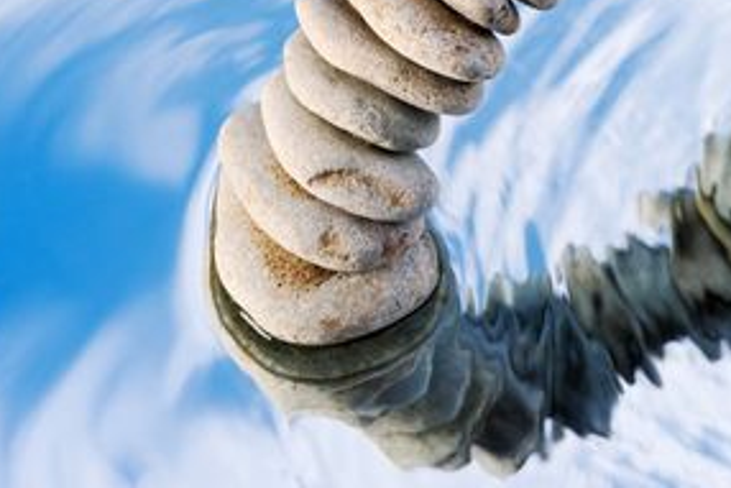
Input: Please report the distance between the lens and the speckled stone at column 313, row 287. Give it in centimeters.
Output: 93.3 cm.
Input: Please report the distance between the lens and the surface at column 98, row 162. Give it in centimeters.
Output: 106.5 cm.
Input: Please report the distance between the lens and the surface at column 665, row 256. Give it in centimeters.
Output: 100.8 cm.
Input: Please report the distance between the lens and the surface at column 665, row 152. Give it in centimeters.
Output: 104.4 cm.
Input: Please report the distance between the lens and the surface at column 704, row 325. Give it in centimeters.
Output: 98.4 cm.
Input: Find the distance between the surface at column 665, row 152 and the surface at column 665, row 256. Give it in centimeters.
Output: About 4.8 cm apart.
